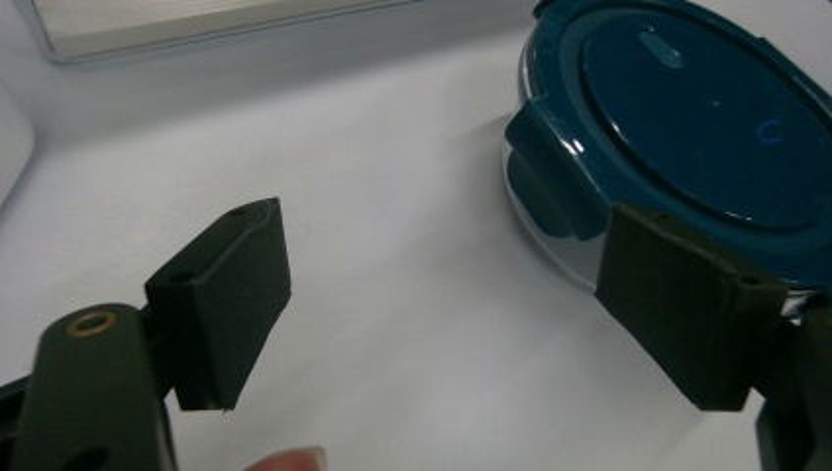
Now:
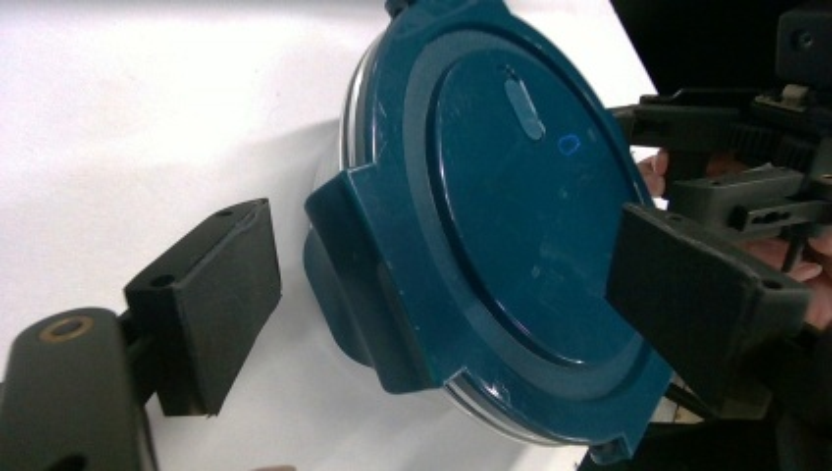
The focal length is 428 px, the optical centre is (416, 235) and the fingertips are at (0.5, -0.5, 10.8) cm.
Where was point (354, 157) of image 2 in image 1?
[531, 93]
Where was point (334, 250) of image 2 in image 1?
[529, 155]
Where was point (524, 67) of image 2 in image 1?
[653, 21]
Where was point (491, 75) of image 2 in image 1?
[625, 32]
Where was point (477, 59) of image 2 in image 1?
[611, 25]
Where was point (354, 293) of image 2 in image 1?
[550, 179]
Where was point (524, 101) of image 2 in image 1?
[659, 43]
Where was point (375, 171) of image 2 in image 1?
[548, 98]
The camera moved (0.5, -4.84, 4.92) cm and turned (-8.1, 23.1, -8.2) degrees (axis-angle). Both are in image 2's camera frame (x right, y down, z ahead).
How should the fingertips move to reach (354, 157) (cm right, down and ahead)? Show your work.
Same point in image 1: (531, 93)
Lens distortion: small
Corrected for the turn = (531, 93) rotated by (8.1, -23.1, 8.2) degrees = (381, 34)
Disparity in y = 34 - 157 = -123 px
Pixels from centre = 34 - 235 = -201 px
Depth = (focal length * move down - pixels from centre * move ahead) / disparity = (428 * (-4.84) - (-201) * 4.92) / (-123) = (-2071.52 - (-988.92)) / (-123) = -1082.6 / (-123) = 8.8 cm
Right of the camera = (x - centre x) * depth / focal length = (354 - 416) * 8.8 / 428 = -1.3 cm
Down from the camera = (y - centre y) * depth / focal length = (157 - 235) * 8.8 / 428 = -1.6 cm
Offset = (right, down, depth) - fingertips = (-1.3, -1.6, 8.8) - (0.5, -0.5, 10.8) = (-1.8, -1.1, -2.0) cm
If I closed now, would that point be between the fingertips? maybe
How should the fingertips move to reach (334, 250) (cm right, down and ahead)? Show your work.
Same point in image 1: (529, 155)
Lens distortion: small
Corrected for the turn = (529, 155) rotated by (8.1, -23.1, 8.2) degrees = (369, 98)
Disparity in y = 98 - 250 = -152 px
Pixels from centre = 98 - 235 = -137 px
Depth = (focal length * move down - pixels from centre * move ahead) / disparity = (428 * (-4.84) - (-137) * 4.92) / (-152) = (-2071.52 - (-674.04)) / (-152) = -1397.48 / (-152) = 9.2 cm
Right of the camera = (x - centre x) * depth / focal length = (334 - 416) * 9.2 / 428 = -1.8 cm
Down from the camera = (y - centre y) * depth / focal length = (250 - 235) * 9.2 / 428 = 0.3 cm
Offset = (right, down, depth) - fingertips = (-1.8, 0.3, 9.2) - (0.5, -0.5, 10.8) = (-2.3, 0.8, -1.6) cm
If I closed now, would that point be between the fingertips? maybe
